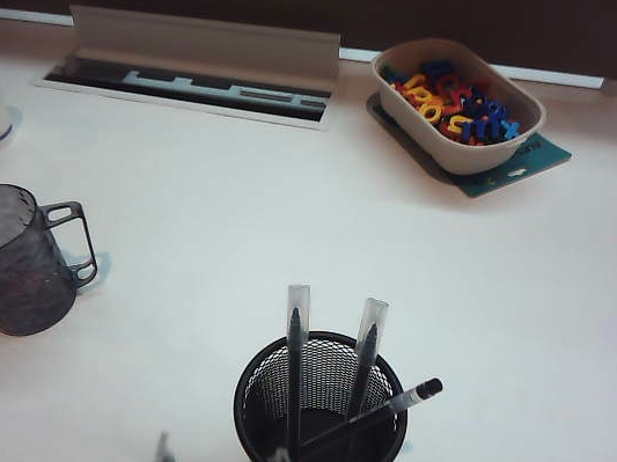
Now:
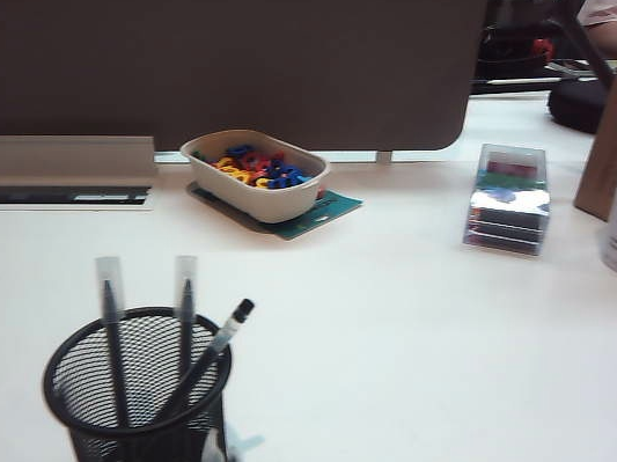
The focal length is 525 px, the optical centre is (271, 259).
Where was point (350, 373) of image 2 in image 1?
[515, 392]
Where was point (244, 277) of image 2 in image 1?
[420, 242]
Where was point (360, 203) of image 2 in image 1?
[569, 156]
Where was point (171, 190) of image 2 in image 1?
[351, 102]
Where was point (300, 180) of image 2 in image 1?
[503, 127]
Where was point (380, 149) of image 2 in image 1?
[609, 77]
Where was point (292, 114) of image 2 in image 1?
[510, 23]
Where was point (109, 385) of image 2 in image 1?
[283, 386]
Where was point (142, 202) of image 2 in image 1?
[320, 117]
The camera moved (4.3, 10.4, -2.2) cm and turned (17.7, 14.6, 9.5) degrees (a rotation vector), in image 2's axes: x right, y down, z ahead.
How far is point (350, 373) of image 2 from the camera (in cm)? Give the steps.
Match in image 1: (515, 392)
Lens distortion: small
Corrected for the turn = (515, 392) rotated by (-17.7, -14.6, -9.5) degrees = (417, 528)
Parallax in y = 528 − 373 = 155 px
Pixels from centre = 528 − 259 = 269 px
Depth = (focal length × move down − pixels from centre × move ahead) / parallax = (525 × 10.4 − 269 × (-2.2)) / 155 = (5460 − (-591.8)) / 155 = 6051.8 / 155 = 39.0 cm
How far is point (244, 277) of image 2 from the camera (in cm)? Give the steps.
Match in image 1: (420, 242)
Lens distortion: small
Corrected for the turn = (420, 242) rotated by (-17.7, -14.6, -9.5) degrees = (293, 392)
Parallax in y = 392 − 277 = 115 px
Pixels from centre = 392 − 259 = 133 px
Depth = (focal length × move down − pixels from centre × move ahead) / parallax = (525 × 10.4 − 133 × (-2.2)) / 115 = (5460 − (-292.6)) / 115 = 5752.6 / 115 = 50.0 cm
